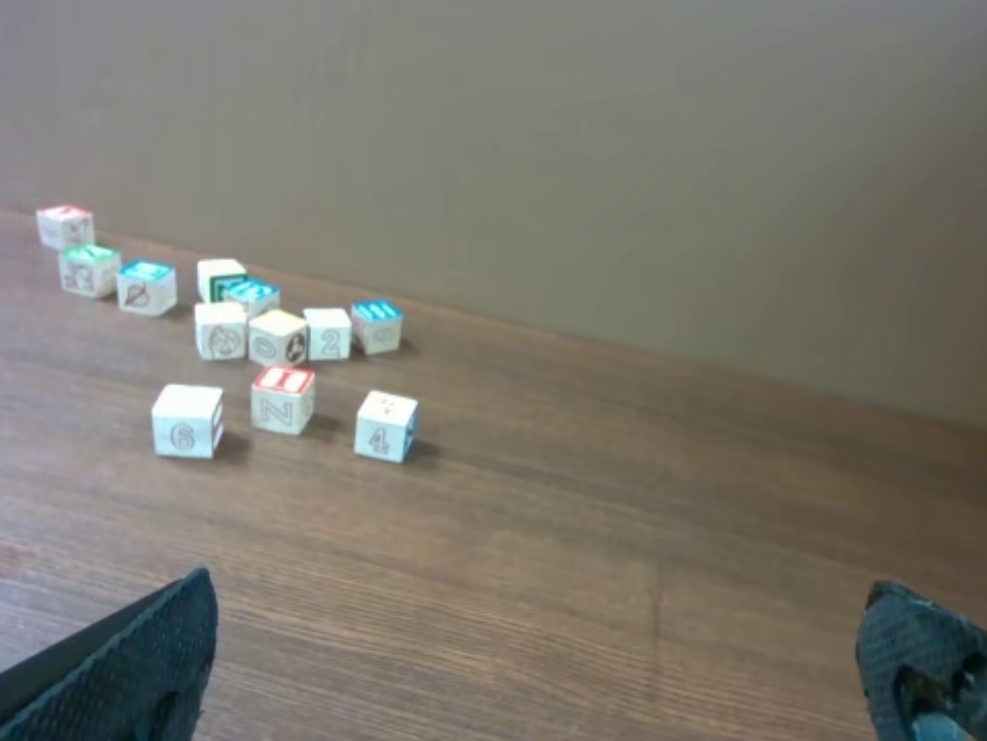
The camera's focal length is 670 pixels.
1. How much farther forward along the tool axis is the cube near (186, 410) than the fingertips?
Close to 9.8 in.
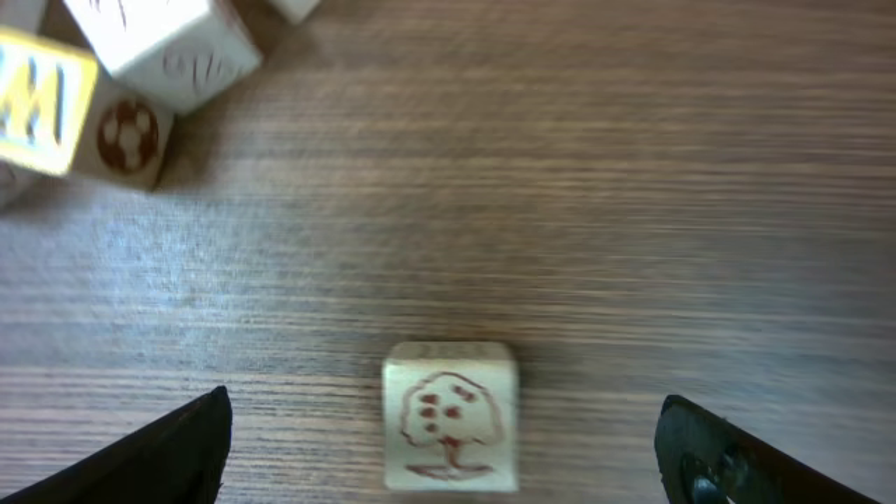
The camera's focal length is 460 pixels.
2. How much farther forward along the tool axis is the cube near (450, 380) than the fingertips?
Close to 0.5 in.
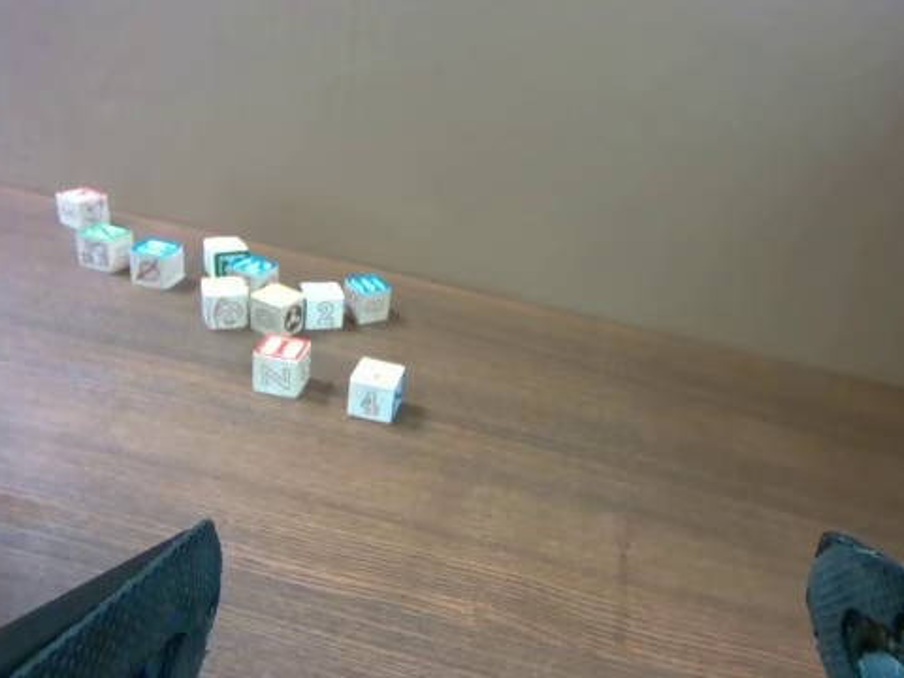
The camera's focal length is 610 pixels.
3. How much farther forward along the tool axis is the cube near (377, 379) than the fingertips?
Close to 10.9 in.
